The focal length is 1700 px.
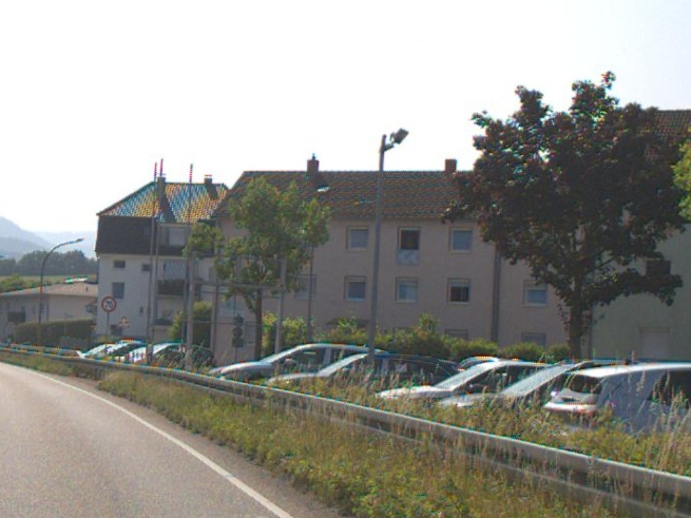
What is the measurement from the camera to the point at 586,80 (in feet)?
175

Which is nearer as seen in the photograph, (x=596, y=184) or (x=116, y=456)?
(x=116, y=456)

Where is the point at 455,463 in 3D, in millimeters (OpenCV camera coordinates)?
(789, 1422, 12576)

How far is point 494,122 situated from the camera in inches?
2048

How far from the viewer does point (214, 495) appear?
16.7 metres

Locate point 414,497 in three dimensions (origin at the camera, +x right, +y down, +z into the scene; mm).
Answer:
(516, 1721, 13036)

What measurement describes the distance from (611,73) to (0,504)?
39431 mm

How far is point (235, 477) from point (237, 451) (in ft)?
14.2

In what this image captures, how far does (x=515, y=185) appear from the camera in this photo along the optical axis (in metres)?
49.0

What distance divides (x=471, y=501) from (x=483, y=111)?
140 ft

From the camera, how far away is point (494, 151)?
53.5 metres

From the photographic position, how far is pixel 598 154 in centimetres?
4909

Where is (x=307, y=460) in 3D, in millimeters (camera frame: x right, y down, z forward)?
(-405, 2018, 17982)

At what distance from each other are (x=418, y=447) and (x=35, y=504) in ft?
11.6

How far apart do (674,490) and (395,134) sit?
26453 millimetres

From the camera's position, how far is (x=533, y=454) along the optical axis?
41.0 ft

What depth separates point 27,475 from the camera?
18576 millimetres

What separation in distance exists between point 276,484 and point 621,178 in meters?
36.8

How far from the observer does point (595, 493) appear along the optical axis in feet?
33.8
